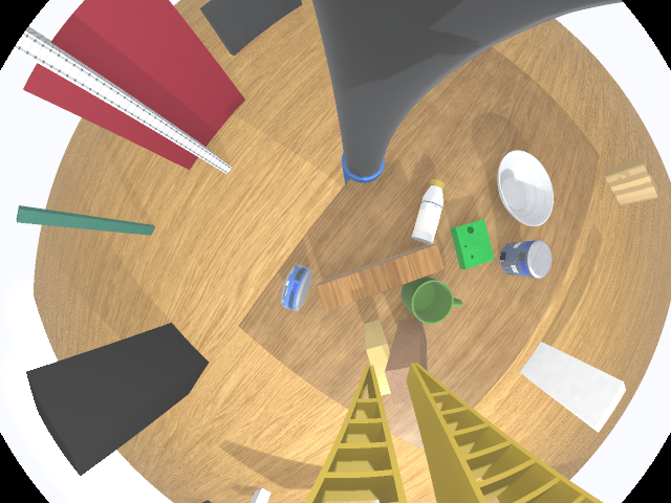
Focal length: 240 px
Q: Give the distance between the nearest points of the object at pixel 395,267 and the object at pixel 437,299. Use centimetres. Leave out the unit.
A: 0.9
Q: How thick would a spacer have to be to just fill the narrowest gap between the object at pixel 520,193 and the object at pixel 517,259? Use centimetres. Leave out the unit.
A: 3.3
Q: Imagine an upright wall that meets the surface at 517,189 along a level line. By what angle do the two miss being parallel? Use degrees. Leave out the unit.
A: 90
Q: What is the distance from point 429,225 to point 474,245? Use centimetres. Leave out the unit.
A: 11.1
